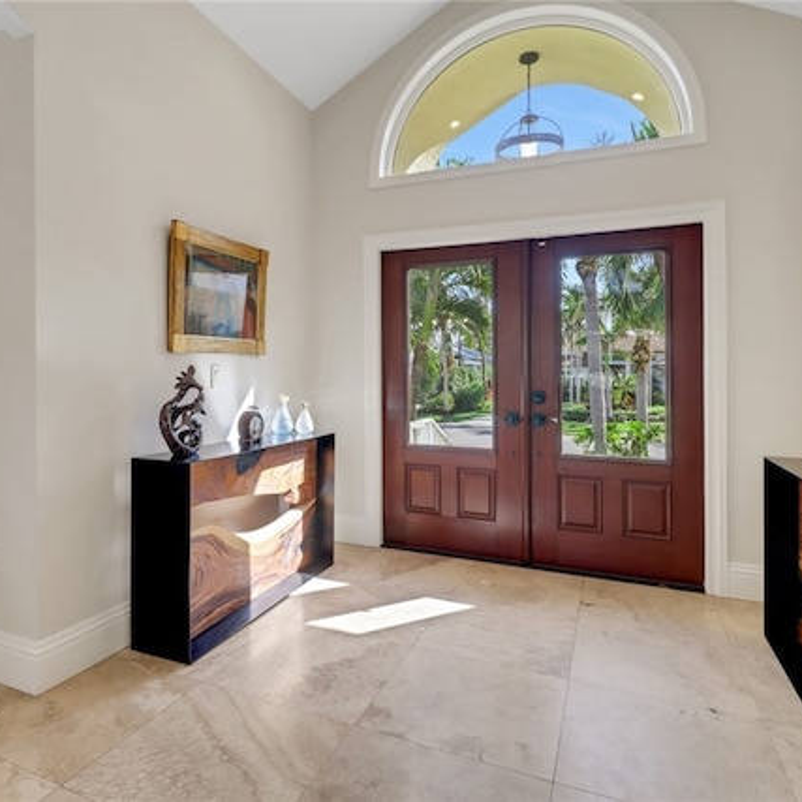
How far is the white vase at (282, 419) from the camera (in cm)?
363.5
